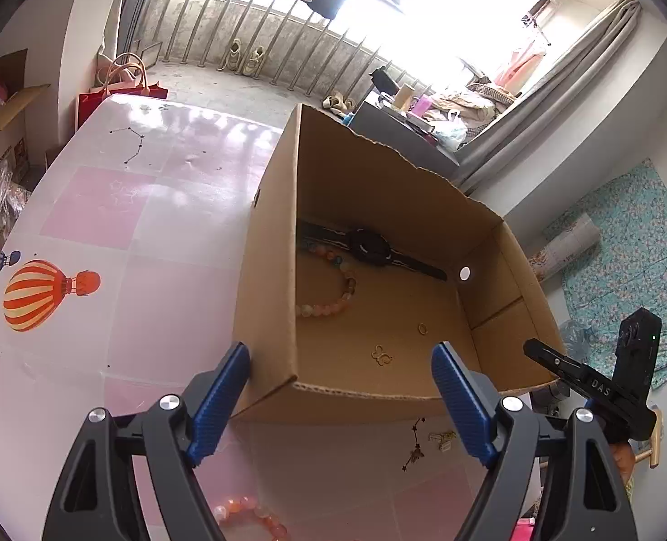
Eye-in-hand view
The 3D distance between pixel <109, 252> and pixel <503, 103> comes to 203 cm.
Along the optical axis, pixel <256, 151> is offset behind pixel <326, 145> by 10 cm.
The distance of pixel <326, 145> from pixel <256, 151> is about 14 cm.
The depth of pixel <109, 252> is 17 cm.
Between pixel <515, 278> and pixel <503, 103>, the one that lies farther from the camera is pixel <503, 103>.
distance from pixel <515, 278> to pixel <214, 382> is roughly 34 cm
